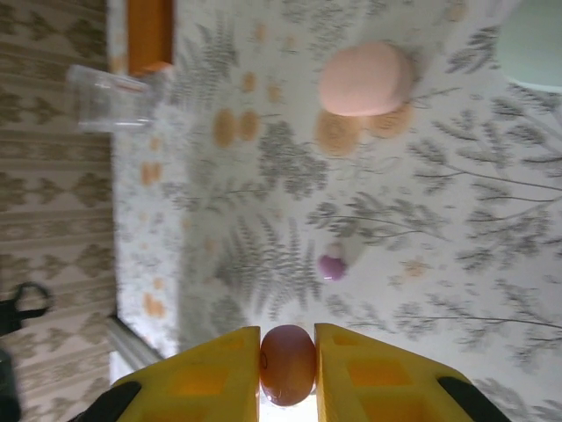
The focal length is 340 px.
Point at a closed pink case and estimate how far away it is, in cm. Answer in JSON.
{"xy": [364, 77], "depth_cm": 20.1}
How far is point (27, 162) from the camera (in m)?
0.596
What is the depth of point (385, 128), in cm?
22.2
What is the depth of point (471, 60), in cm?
18.2
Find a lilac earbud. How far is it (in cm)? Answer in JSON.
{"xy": [332, 266], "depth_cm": 24.7}
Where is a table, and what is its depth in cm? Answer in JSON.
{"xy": [439, 264], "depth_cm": 20.2}
